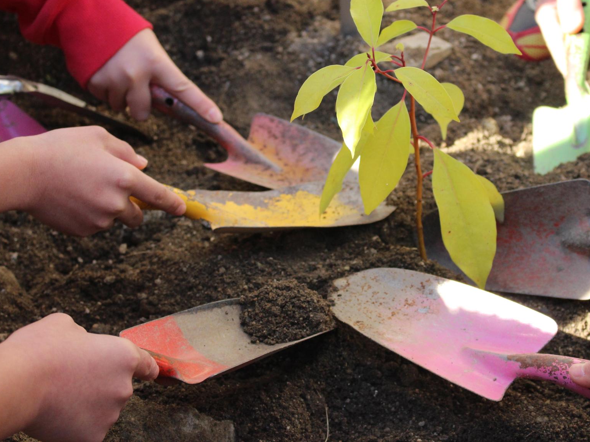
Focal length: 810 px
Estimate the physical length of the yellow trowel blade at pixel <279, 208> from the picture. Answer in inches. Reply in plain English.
7 in, roughly.
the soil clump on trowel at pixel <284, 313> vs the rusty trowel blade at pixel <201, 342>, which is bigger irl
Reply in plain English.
Larger one: the rusty trowel blade.
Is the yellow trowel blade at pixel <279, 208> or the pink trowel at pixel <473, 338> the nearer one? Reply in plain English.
That would be the pink trowel.
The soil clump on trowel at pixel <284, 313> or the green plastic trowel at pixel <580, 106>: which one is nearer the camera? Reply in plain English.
the soil clump on trowel
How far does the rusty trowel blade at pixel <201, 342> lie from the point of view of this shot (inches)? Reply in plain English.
Approximately 23 in.
